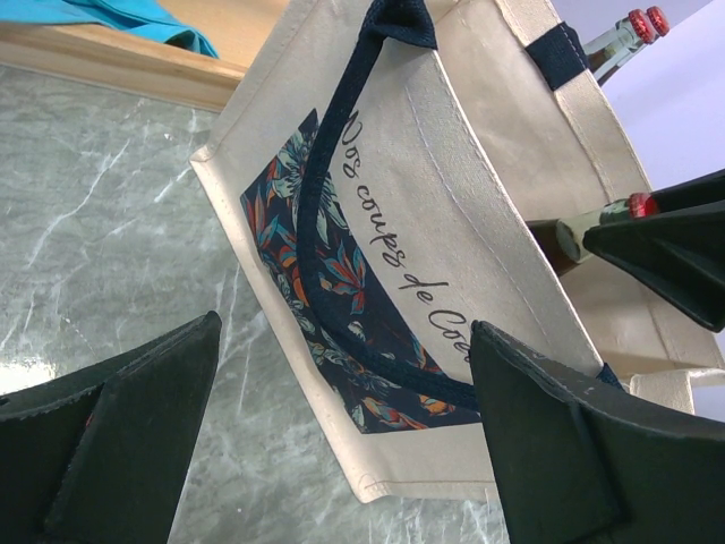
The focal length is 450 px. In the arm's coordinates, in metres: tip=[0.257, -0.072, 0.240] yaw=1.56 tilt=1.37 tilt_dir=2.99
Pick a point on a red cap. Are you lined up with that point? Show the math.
Red cap: at (658, 22)
Going straight down, the gripper lands at: (173, 408)
Error right in the image ≈ 0.242 m
Error up in the image ≈ 0.282 m
Image right, in the arm's axes = (cos(yaw), sin(yaw)) = (cos(1.56), sin(1.56)) = (0.011, 1.000)
Image up, in the arm's axes = (-sin(yaw), cos(yaw)) = (-1.000, 0.011)
Move = error right · image right + error up · image up = 0.242 · (0.011, 1.000) + 0.282 · (-1.000, 0.011) = (-0.279, 0.245) m
New position = tip + move = (0.257, -0.072) + (-0.279, 0.245) = (-0.022, 0.173) m
Distance to move = √((-0.279)² + 0.245²) = 0.371 m
Lined up (within 0.02 m)? 0.371 ≥ 0.02, so no
